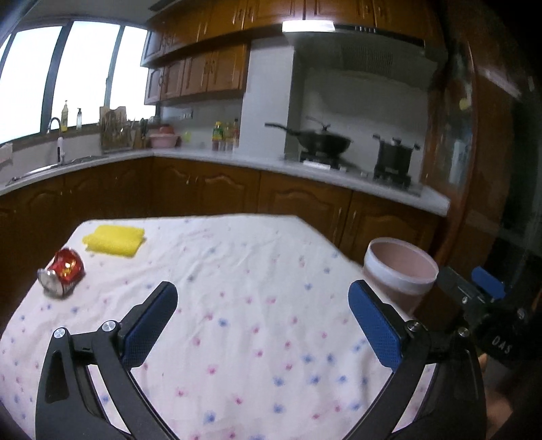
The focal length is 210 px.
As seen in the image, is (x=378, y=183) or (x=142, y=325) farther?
(x=378, y=183)

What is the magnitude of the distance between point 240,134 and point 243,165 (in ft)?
1.54

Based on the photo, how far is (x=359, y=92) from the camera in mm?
1122

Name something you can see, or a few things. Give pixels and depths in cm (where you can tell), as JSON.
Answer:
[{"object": "wooden kitchen counter", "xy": [237, 162], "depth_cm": 107.6}, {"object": "yellow folded cloth", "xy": [115, 241], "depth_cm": 37.0}, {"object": "pink trash bin", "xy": [400, 274], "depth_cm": 35.0}, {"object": "crushed red can", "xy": [63, 275]}, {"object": "floral-cloth table", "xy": [237, 288], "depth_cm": 32.9}]

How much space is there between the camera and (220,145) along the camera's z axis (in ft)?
4.90

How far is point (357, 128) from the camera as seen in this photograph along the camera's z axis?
4.018 ft

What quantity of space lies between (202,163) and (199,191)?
0.17 meters

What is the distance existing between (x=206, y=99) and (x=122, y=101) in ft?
3.00

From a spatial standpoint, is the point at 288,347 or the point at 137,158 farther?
the point at 137,158

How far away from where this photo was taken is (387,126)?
1120 mm

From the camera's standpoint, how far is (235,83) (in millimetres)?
1200

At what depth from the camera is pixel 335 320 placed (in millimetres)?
272

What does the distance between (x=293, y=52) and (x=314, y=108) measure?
45.1 cm

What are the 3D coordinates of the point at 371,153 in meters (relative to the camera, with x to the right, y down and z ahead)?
(0.755, -0.477, 1.238)

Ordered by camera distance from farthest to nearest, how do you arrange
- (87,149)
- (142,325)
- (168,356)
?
(87,149)
(168,356)
(142,325)

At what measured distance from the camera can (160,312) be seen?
3.33 inches

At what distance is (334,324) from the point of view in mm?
265

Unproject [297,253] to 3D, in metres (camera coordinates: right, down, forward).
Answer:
(0.081, 0.067, 0.453)
